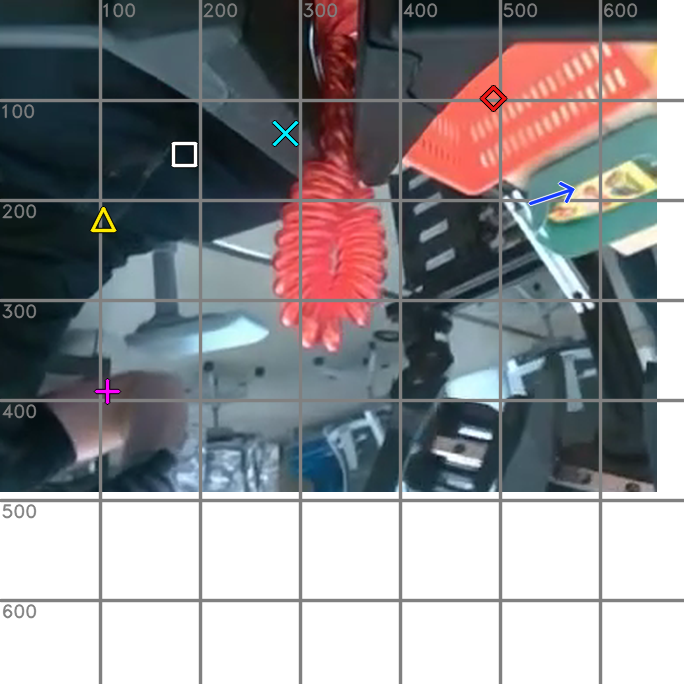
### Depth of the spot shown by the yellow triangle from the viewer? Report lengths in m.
0.743 m

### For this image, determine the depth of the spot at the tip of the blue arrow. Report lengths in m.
0.495 m

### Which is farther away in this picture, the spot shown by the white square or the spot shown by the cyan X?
the spot shown by the white square

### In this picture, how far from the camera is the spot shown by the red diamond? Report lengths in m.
0.422 m

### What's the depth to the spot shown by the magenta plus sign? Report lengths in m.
0.719 m

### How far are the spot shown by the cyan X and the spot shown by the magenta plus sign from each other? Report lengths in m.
0.715 m

